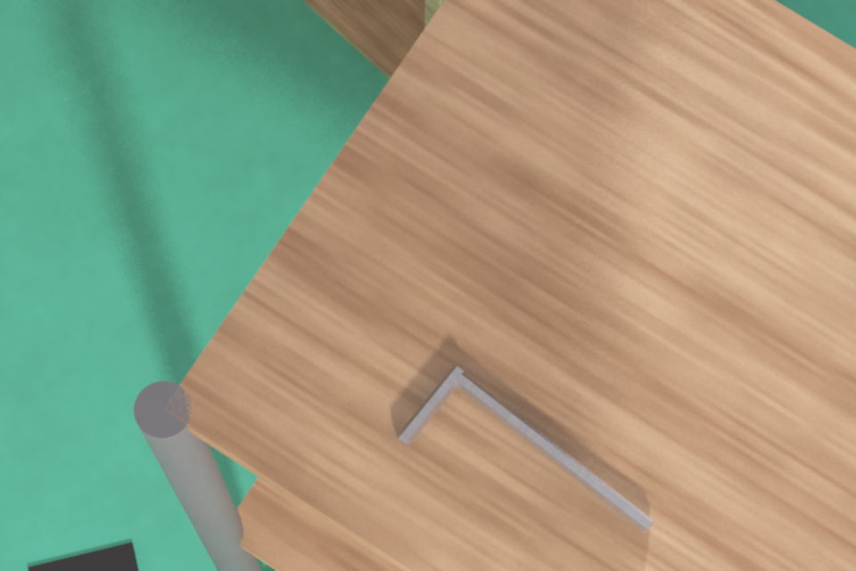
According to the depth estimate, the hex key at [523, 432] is 82.6 centimeters from the camera.
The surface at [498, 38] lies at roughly 86.4 centimeters from the camera.
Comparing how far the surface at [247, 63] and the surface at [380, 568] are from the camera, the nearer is the surface at [380, 568].
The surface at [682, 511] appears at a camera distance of 82.5 centimeters.
